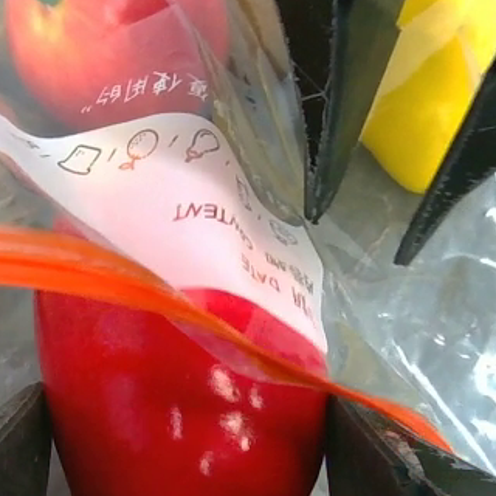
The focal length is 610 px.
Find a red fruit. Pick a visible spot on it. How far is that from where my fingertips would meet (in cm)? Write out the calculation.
Where the fingertips would meet: pixel (188, 398), depth ~ 14.9 cm
Red fruit: pixel (104, 22), depth ~ 18.6 cm
Forward = object depth - fingertip depth = 18.6 - 14.9 = 3.7 cm
Right of the fingertips ~ -2.7 cm
Down from the fingertips ~ -11.1 cm
Distance = sqrt(forward**2 + right**2 + down**2) = sqrt(3.7**2 + (-2.7)**2 + (-11.1)**2) = 12.0 cm
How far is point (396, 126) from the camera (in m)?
0.240
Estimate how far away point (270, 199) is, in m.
0.173
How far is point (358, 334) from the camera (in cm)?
22.4
